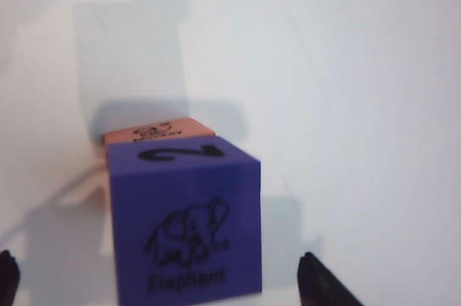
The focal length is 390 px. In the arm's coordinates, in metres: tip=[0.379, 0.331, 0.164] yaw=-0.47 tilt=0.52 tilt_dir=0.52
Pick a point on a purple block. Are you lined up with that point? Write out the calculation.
Purple block: pixel (186, 224)
Going straight down, the gripper lands at: (142, 224)
Offset right in the picture ≈ 0.014 m
Offset up in the picture ≈ -0.001 m
Picture right, in the arm's axes = (cos(yaw), sin(yaw)) = (cos(-0.47), sin(-0.47)) = (0.892, -0.453)
Picture up, in the arm's axes = (-sin(yaw), cos(yaw)) = (0.453, 0.892)
Move = offset right × picture right + offset up × picture up = 0.014 × (0.892, -0.453) + (-0.001) × (0.453, 0.892) = (0.012, -0.007) m
Goal = tip + move = (0.379, 0.331) + (0.012, -0.007) = (0.391, 0.324) m
Distance to move = √(0.012² + (-0.007)²) = 0.014 m
Lined up (within 0.02 m)? 0.014 < 0.02, so yes
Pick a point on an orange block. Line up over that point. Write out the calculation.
Orange block: pixel (158, 133)
Going straight down, the gripper lands at: (142, 224)
Offset right in the picture ≈ 0.019 m
Offset up in the picture ≈ 0.018 m
Picture right, in the arm's axes = (cos(yaw), sin(yaw)) = (cos(-0.47), sin(-0.47)) = (0.892, -0.453)
Picture up, in the arm's axes = (-sin(yaw), cos(yaw)) = (0.453, 0.892)
Move = offset right × picture right + offset up × picture up = 0.019 × (0.892, -0.453) + 0.018 × (0.453, 0.892) = (0.025, 0.007) m
Goal = tip + move = (0.379, 0.331) + (0.025, 0.007) = (0.404, 0.338) m
Distance to move = √(0.025² + 0.007²) = 0.026 m
Lined up to begin with (within 0.02 m)? 0.026 ≥ 0.02, so no
